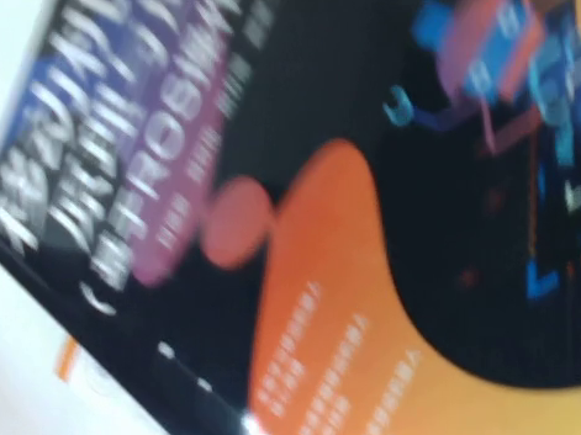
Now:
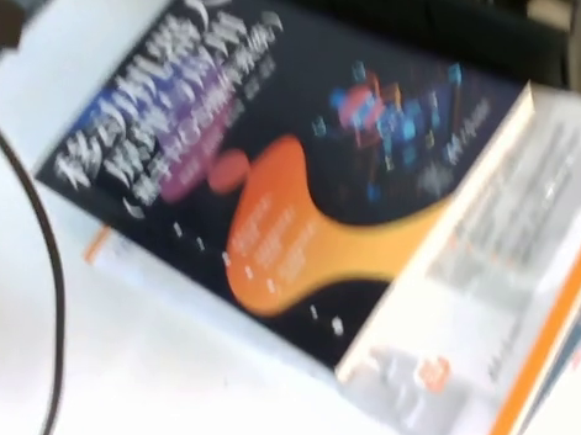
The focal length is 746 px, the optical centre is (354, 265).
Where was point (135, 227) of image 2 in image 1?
[105, 332]
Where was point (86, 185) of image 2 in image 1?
[34, 247]
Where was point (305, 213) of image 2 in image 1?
[388, 329]
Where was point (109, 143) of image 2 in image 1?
[54, 163]
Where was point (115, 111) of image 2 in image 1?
[56, 100]
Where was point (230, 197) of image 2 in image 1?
[243, 279]
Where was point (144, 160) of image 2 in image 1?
[105, 197]
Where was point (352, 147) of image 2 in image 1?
[474, 151]
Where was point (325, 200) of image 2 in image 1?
[426, 297]
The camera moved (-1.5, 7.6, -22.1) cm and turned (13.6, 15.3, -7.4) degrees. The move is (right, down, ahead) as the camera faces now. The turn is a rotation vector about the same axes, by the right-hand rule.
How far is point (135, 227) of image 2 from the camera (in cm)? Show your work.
In image 1: (105, 332)
Lens distortion: small
Corrected for the turn = (105, 332) rotated by (-13.6, -15.3, 7.4) degrees = (-187, 488)
Disparity in x = -187 - 135 = -322 px
Pixels from centre = -187 - 354 = -541 px
Depth = (focal length * move right - pixels from centre * move ahead) / disparity = (746 * (-1.5) - (-541) * (-22.1)) / (-322) = (-1119 - 11956.1) / (-322) = -13075.1 / (-322) = 40.6 cm
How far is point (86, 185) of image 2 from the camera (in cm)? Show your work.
In image 1: (34, 247)
Lens distortion: small
Corrected for the turn = (34, 247) rotated by (-13.6, -15.3, 7.4) degrees = (-255, 375)
Disparity in x = -255 - 86 = -341 px
Pixels from centre = -255 - 354 = -609 px
Depth = (focal length * move right - pixels from centre * move ahead) / disparity = (746 * (-1.5) - (-609) * (-22.1)) / (-341) = (-1119 - 13458.9) / (-341) = -14577.9 / (-341) = 42.8 cm
